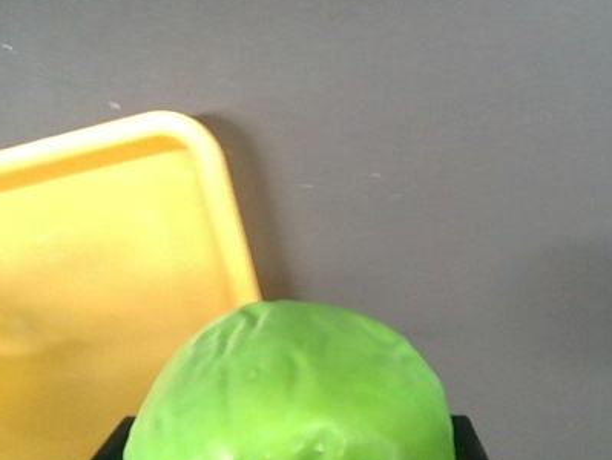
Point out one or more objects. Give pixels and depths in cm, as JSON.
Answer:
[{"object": "apple", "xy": [290, 457], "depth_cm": 10.2}, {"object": "tray", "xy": [43, 281], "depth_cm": 41.8}]

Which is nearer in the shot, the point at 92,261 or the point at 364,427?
the point at 364,427

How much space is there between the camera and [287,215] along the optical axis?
14.83 inches

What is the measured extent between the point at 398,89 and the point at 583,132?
109 mm

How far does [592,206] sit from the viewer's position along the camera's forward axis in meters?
0.340

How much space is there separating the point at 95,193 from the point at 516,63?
275mm

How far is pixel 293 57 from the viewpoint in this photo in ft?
1.173

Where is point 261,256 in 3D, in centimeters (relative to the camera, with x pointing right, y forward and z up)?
(-2.8, 38.6, -1.7)

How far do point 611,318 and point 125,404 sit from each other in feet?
1.080

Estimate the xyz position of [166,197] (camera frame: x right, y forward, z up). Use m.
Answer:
(-0.090, 0.388, 0.021)

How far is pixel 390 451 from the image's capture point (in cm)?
10.7

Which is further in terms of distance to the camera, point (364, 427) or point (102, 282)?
point (102, 282)

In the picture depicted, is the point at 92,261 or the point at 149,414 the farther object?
the point at 92,261

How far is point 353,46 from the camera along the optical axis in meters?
0.350

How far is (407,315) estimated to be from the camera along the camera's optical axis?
0.374 metres

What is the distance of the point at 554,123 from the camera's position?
1.101 feet

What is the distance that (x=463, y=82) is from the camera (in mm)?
341

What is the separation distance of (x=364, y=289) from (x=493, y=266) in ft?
0.264
